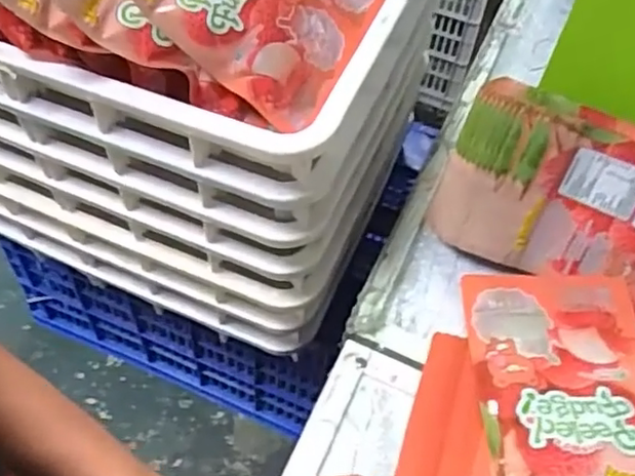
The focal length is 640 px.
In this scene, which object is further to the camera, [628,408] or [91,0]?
[628,408]

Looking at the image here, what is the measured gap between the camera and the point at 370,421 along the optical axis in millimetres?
592

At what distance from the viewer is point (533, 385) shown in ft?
1.91

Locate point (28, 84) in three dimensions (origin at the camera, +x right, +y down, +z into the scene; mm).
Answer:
(-281, -149, 595)

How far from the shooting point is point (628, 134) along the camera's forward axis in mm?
625

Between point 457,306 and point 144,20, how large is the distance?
15.99 inches

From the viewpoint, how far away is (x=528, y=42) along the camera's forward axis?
91.1cm

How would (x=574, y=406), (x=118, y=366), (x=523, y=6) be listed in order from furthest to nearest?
(x=118, y=366), (x=523, y=6), (x=574, y=406)

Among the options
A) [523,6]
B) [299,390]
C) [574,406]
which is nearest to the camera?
[574,406]

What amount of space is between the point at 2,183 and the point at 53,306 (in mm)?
504

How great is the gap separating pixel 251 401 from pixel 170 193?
65.5cm

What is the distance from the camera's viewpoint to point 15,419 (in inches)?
16.11

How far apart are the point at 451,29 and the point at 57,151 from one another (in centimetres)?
116.4

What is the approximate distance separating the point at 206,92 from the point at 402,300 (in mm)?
284

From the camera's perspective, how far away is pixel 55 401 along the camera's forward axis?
430mm

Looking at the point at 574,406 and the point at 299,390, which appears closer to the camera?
the point at 574,406

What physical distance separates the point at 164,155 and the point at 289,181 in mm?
118

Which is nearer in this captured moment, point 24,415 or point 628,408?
point 24,415

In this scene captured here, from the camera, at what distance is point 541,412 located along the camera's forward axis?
559 millimetres

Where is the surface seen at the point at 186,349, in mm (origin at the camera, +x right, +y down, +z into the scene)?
(-231, 192, 1129)

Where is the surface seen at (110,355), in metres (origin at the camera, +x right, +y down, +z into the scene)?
(-0.412, 0.231, 1.273)

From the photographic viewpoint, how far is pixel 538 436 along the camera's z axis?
0.55 meters

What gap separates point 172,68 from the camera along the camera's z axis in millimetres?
531
